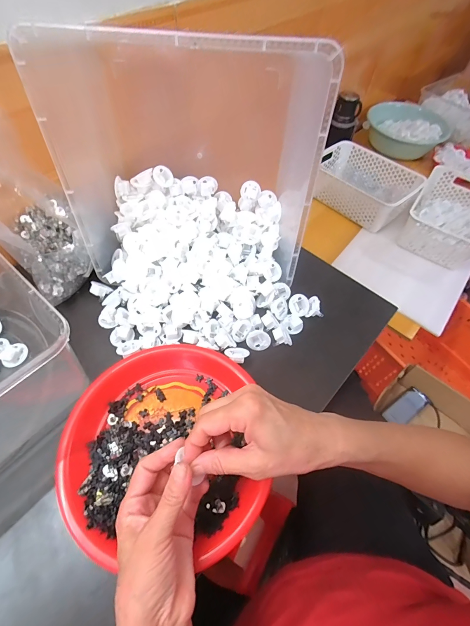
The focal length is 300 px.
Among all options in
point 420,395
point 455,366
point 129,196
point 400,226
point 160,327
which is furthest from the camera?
point 455,366

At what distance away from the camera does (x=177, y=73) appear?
0.415m

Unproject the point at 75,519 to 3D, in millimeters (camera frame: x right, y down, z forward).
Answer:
(-157, 205, 296)

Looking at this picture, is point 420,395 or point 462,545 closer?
point 462,545

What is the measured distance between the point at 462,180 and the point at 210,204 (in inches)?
35.38

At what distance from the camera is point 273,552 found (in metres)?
0.520

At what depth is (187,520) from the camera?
279 millimetres

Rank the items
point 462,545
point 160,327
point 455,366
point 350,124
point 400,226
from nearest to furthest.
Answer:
point 160,327 → point 462,545 → point 400,226 → point 350,124 → point 455,366

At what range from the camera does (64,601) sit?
0.278 meters

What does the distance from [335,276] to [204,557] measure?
41.7 centimetres

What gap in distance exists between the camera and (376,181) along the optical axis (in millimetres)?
1000

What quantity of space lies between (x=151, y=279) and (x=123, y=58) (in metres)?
0.287

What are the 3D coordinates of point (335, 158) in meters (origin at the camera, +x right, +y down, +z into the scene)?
(0.343, -0.529, 1.025)

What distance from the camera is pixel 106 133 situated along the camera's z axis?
0.436 metres

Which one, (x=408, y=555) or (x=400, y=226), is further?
(x=400, y=226)

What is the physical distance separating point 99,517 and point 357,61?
159.9cm

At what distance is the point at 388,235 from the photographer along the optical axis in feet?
3.009

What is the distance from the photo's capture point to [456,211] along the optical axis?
861 millimetres

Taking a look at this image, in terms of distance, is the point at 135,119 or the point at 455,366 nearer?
the point at 135,119

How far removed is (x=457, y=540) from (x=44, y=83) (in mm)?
1021

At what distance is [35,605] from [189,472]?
0.206 meters

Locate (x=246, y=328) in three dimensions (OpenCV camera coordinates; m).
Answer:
(0.017, 0.022, 0.430)

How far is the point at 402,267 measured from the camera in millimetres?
894
